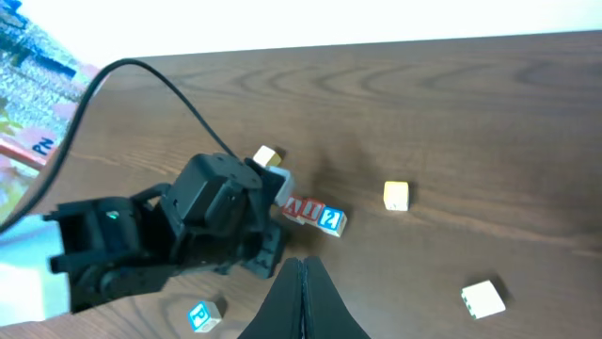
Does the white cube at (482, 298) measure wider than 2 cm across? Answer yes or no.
yes
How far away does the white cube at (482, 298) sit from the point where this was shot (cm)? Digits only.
32.4
